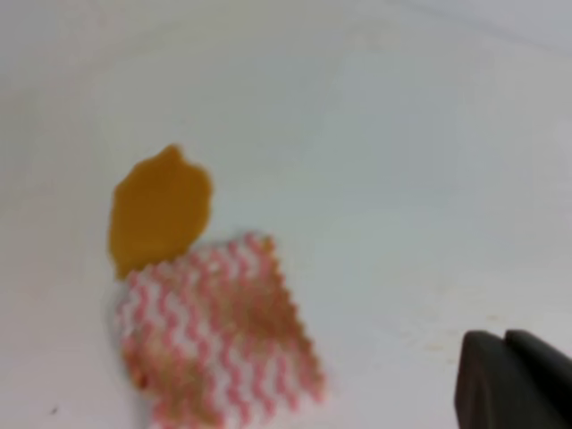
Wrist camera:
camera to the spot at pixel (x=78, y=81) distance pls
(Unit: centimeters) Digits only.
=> 39.6
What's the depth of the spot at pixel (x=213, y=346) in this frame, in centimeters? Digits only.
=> 30.4
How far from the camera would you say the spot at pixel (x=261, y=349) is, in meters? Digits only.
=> 0.302
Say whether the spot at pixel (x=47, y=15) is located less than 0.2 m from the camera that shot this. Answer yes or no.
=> no
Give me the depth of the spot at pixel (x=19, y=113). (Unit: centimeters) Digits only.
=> 38.3
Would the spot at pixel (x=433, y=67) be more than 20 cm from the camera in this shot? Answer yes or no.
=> yes
